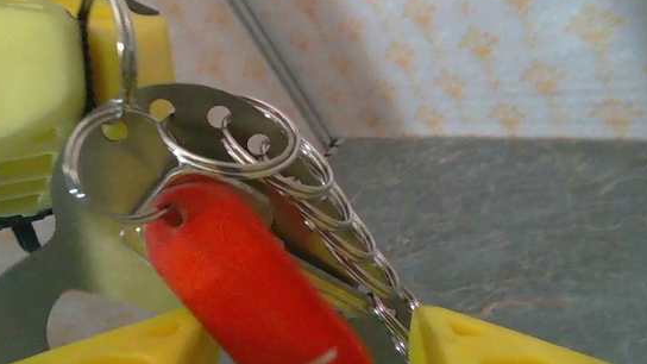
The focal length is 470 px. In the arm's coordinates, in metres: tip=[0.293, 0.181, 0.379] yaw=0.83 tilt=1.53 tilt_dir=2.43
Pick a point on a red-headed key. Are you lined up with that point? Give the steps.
Red-headed key: at (250, 304)
Where the gripper would land if it went straight down: (315, 327)
Offset right in the picture ≈ 0.002 m
Offset up in the picture ≈ -0.014 m (as if seen from straight overhead; perspective puts the point's pixel above the landing spot)
Picture right, in the arm's axes = (cos(yaw), sin(yaw)) = (cos(0.83), sin(0.83)) = (0.675, 0.738)
Picture up, in the arm's axes = (-sin(yaw), cos(yaw)) = (-0.738, 0.675)
Move = offset right × picture right + offset up × picture up = 0.002 × (0.675, 0.738) + (-0.014) × (-0.738, 0.675) = (0.012, -0.008) m
Target = tip + move = (0.293, 0.181) + (0.012, -0.008) = (0.305, 0.173) m
Distance to move = √(0.012² + (-0.008)²) = 0.014 m
Lined up (within 0.02 m)? 0.014 < 0.02, so yes
